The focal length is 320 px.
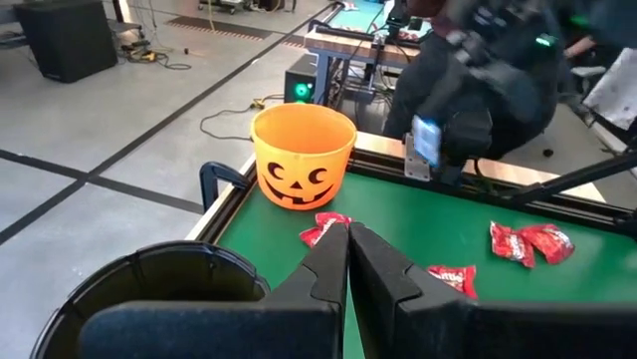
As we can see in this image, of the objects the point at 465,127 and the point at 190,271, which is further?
the point at 465,127

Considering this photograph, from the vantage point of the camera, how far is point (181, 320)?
35 mm

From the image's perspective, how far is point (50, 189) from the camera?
1.756m

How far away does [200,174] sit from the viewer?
1.957ft

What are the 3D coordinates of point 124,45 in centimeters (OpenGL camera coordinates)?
(-214.8, 150.1, -350.3)

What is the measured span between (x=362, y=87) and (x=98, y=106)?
2.147 m

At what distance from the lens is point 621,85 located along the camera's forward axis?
2.756 metres

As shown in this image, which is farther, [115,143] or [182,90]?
[182,90]

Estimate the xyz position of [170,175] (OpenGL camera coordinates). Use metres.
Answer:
(-0.919, 0.045, -1.969)

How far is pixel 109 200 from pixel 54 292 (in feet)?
1.855

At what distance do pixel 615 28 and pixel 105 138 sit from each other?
2613mm

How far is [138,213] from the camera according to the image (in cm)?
168.1

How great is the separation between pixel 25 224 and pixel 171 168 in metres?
0.748

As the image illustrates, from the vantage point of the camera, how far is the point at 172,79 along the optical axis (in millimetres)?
3103

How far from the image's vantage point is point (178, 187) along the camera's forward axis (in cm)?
188.3

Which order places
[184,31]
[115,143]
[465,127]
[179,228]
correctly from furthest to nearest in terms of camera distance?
[184,31], [115,143], [179,228], [465,127]

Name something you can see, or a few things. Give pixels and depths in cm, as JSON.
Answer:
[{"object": "white-and-blue bar", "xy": [427, 141], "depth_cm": 41.9}]

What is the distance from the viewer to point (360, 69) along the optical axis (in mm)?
2885
